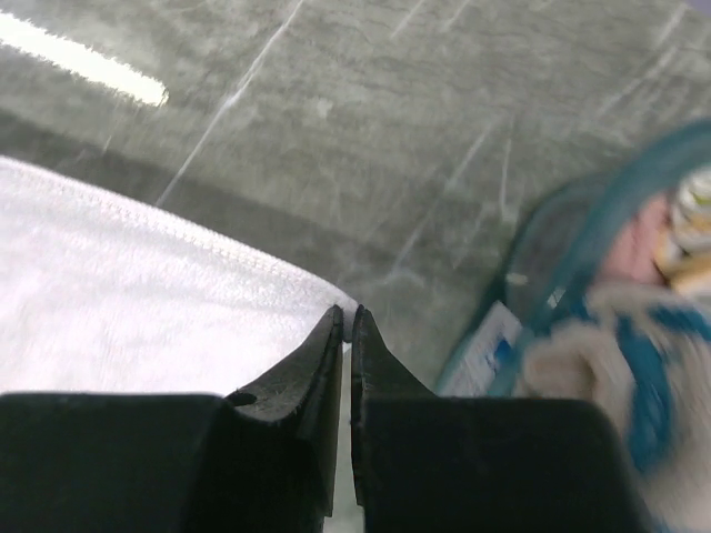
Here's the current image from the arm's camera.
Pixel (438,153) — depth?
A. 40 cm B. 23 cm

B. 23 cm

Depth of pixel (259,111) from the viewer?
A. 20 cm B. 11 cm

A. 20 cm

What's the camera depth reading for pixel (189,43)?
A. 7 cm B. 19 cm C. 11 cm D. 4 cm

B. 19 cm

Give the 3D distance separating pixel (62,222) and pixel (256,17).
A. 13 cm B. 22 cm

A. 13 cm

Let me know the depth of pixel (62,222).
A. 20 cm B. 5 cm C. 9 cm

A. 20 cm

What's the range from the camera to pixel (44,109)?
A. 13 cm B. 6 cm C. 9 cm D. 19 cm

D. 19 cm

I want to know how far pixel (259,111) is from pixel (44,109).
A. 9 cm B. 14 cm C. 6 cm D. 21 cm

A. 9 cm

